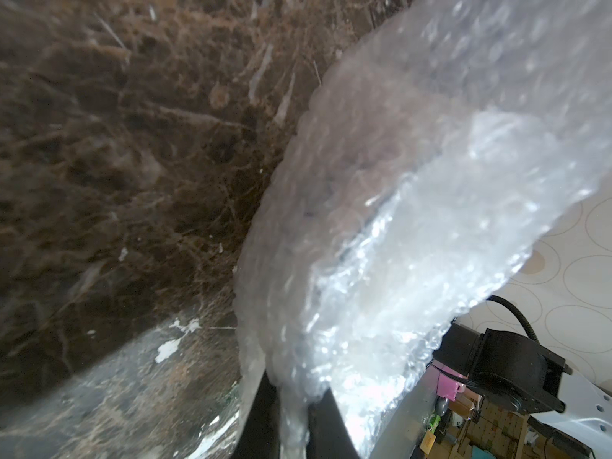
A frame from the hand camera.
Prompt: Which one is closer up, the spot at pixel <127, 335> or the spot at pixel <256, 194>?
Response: The spot at pixel <127, 335> is nearer the lens.

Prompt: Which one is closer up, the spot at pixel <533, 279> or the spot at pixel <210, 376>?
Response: The spot at pixel <210, 376> is nearer the lens.

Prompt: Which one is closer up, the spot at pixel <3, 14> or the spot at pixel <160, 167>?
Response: The spot at pixel <3, 14> is nearer the lens.

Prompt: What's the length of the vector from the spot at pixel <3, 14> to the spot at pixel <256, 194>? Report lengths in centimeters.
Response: It comes to 8.4cm.

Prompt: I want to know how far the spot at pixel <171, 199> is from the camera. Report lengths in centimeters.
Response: It's roughly 9.0cm from the lens.

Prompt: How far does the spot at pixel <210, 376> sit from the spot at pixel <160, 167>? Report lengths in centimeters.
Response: The distance is about 9.3cm.

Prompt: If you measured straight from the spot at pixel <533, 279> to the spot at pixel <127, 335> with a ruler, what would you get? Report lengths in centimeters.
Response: Close to 77.6cm.

